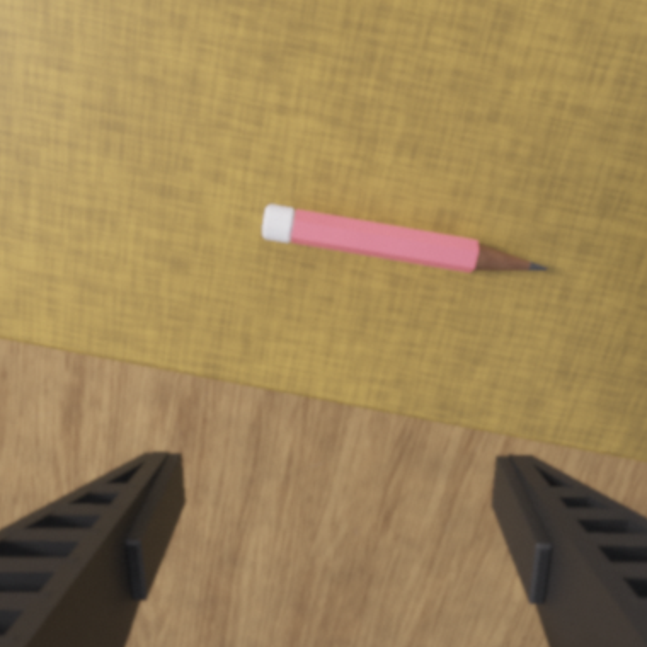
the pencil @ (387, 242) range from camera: 21.9 centimeters
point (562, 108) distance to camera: 21.5 centimeters
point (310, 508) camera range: 97.2 centimeters
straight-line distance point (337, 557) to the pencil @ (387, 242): 86.6 centimeters
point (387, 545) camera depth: 99.0 centimeters
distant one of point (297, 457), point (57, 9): Point (297, 457)
